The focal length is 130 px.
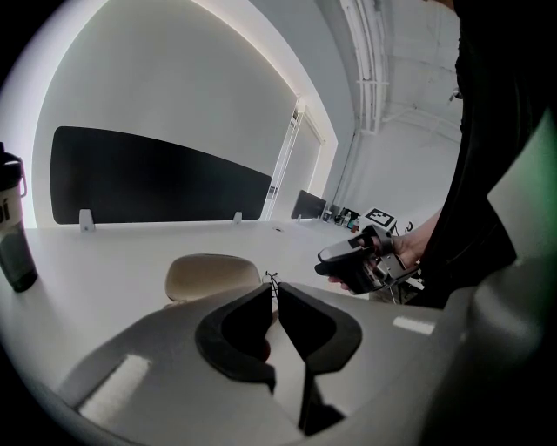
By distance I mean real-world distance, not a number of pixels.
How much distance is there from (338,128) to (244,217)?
5.646ft

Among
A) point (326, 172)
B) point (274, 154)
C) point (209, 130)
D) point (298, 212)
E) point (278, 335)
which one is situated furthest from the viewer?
point (326, 172)

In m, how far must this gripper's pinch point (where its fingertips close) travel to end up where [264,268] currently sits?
0.260

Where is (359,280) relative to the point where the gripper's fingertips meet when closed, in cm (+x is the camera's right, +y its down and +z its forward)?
(13.7, 5.3, 8.8)

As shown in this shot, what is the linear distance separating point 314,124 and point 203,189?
1.408 meters

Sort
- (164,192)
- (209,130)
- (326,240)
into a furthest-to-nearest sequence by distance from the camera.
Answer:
(326,240)
(209,130)
(164,192)

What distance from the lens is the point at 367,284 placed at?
193mm

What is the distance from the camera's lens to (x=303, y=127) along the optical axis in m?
1.112

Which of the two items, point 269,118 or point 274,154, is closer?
point 269,118

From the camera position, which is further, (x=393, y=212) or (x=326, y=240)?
(x=393, y=212)

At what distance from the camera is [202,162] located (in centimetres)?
37.4

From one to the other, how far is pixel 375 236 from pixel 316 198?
1.107 metres

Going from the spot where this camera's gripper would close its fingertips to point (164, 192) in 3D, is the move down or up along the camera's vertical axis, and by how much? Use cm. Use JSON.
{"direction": "up", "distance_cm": 13.5}

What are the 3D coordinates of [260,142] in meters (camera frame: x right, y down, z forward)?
(-0.105, -0.503, 0.772)

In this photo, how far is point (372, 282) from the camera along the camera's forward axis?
0.192 m

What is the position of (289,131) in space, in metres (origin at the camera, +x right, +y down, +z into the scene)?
(0.103, -0.733, 0.968)

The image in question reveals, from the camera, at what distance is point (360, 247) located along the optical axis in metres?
0.202

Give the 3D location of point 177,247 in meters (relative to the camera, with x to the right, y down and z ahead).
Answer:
(-0.264, 0.073, 0.295)

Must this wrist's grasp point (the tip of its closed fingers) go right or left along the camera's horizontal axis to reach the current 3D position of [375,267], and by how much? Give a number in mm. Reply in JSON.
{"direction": "right", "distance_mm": 170}

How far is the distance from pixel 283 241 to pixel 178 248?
0.404m

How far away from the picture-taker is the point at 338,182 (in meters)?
2.337

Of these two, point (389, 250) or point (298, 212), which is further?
point (298, 212)

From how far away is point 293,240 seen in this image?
0.634 metres

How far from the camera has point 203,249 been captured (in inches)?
13.20

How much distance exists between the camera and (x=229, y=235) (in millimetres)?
468

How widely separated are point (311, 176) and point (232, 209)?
1344mm

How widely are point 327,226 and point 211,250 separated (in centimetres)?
121.6
